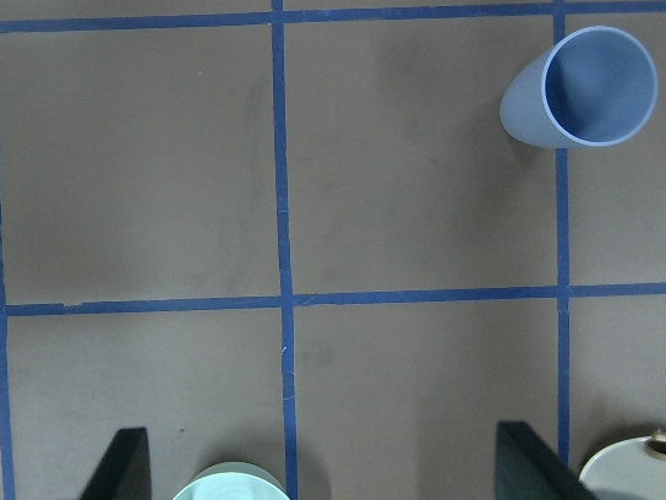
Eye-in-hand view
1. After a 670 mm push forward along its pointing axis, is the end effector still shy of the mint-green bowl seen at column 231, row 499?
no
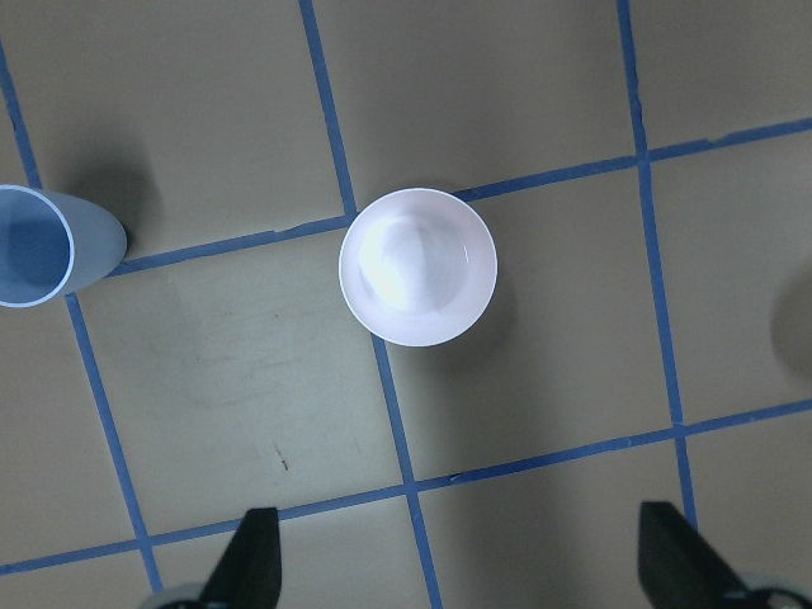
2. After a 220 mm push forward along its pointing axis, is the end effector still shy of the pale pink-white bowl seen at column 418, row 265?
yes
